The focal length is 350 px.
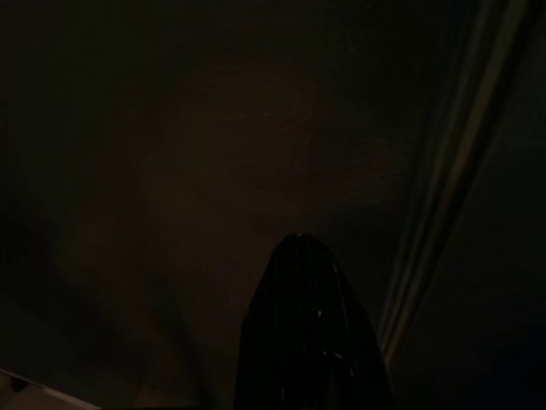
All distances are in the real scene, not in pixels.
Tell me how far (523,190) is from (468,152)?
17 mm

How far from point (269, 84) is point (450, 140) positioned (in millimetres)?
44

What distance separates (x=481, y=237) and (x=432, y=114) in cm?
3.9

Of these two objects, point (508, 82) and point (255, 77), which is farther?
point (255, 77)

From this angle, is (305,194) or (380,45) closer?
(380,45)

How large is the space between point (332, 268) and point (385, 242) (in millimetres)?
31

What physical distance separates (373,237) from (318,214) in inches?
0.71

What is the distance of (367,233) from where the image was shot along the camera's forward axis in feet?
0.350

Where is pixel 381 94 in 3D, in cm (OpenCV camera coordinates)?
(2.3, -2.5, 7.8)

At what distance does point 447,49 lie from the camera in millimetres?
69

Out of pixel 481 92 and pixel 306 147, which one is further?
pixel 306 147

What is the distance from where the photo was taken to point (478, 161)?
0.266ft

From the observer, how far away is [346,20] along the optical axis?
71mm

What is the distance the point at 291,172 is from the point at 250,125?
0.70 inches

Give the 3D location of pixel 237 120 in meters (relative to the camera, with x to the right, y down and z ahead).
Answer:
(-0.013, -0.026, 0.110)

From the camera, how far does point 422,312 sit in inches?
4.70

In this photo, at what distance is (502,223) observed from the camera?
0.089 m

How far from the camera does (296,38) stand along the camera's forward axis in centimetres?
7.7

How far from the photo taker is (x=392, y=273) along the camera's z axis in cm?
11.2

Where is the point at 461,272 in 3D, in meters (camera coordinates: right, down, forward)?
(0.055, 0.020, 0.105)

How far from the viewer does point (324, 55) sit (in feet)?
0.254
